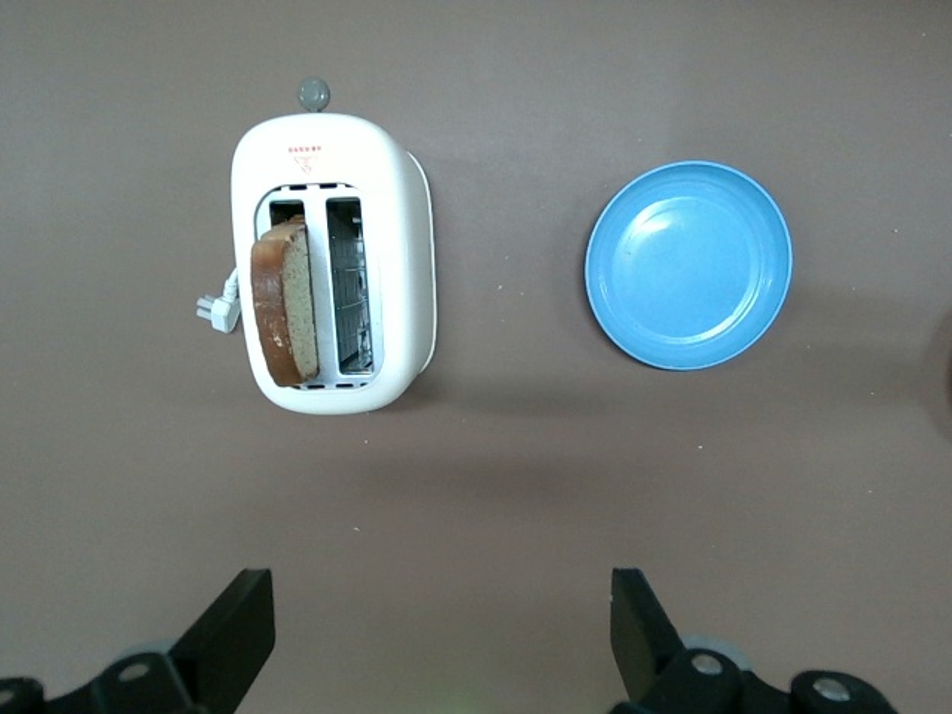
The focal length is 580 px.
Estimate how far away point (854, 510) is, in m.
0.616
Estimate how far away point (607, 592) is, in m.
0.639
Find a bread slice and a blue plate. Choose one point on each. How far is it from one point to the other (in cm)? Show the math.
Bread slice: at (283, 296), depth: about 35.8 cm
Blue plate: at (689, 261), depth: about 56.5 cm
Offset in the image plane: about 33.3 cm
Depth offset = 56.5 - 35.8 = 20.7 cm
Straight-line distance = sqrt(offset in the image plane^2 + depth offset^2) = sqrt(33.3^2 + 20.7^2) = 39.2 cm
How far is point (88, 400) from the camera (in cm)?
61.1
